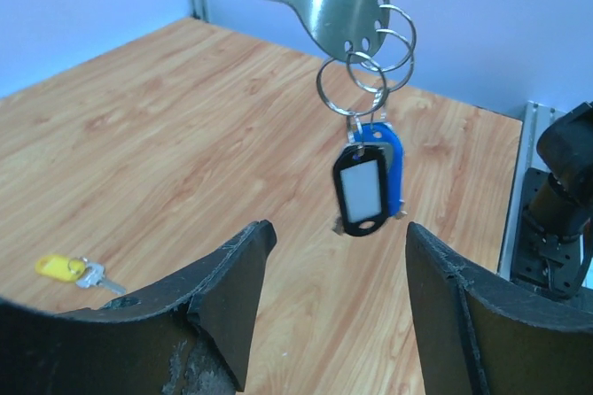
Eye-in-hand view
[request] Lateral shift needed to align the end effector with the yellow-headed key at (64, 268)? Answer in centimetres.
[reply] Something like 26.0 centimetres left.
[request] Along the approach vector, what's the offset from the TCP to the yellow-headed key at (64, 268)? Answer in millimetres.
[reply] 85 millimetres.
